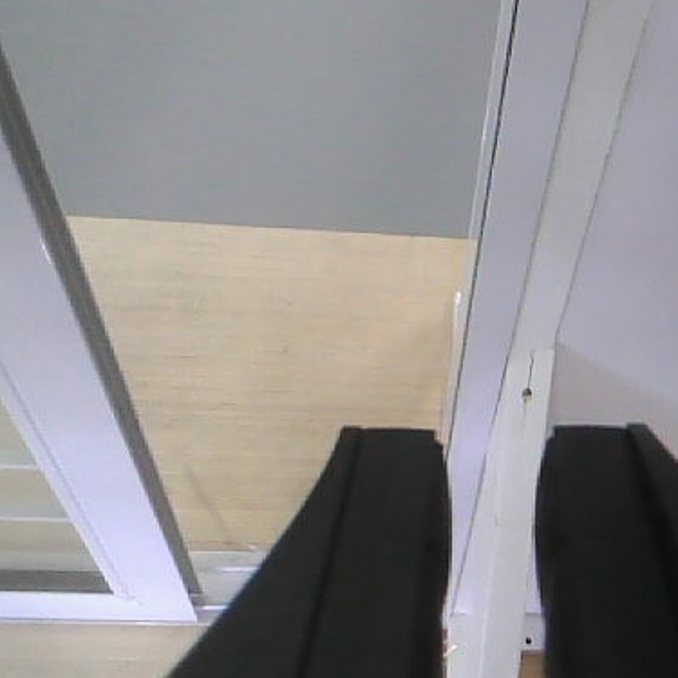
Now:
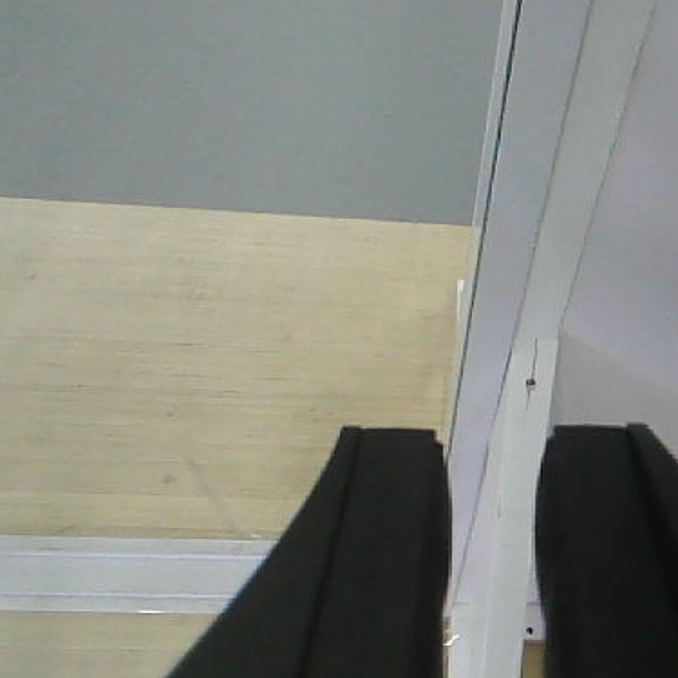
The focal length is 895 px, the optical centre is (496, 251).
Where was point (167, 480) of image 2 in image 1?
[165, 492]
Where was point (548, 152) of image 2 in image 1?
[544, 163]
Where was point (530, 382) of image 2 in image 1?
[527, 392]
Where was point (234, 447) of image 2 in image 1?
[232, 459]
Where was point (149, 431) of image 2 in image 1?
[147, 443]
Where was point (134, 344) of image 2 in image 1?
[133, 356]
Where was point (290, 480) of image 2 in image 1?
[288, 491]
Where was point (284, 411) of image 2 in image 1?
[283, 423]
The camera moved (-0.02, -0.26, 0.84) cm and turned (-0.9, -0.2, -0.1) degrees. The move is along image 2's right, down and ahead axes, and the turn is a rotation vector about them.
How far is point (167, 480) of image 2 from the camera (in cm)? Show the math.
Same point in image 1: (165, 492)
Lens distortion: small
Without the rotation = (165, 492) rotated by (0.9, 0.2, 0.1) degrees = (169, 476)
Parallax in y = 476 - 480 = -4 px, too small to triangulate
Depth ≈ 106.8 cm
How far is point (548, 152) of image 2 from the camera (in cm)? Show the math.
Same point in image 1: (544, 163)
Lens distortion: small
Without the rotation = (544, 163) rotated by (0.9, 0.2, 0.1) degrees = (547, 149)
Parallax in y = 149 - 152 = -3 px, too small to triangulate
Depth ≈ 44.7 cm
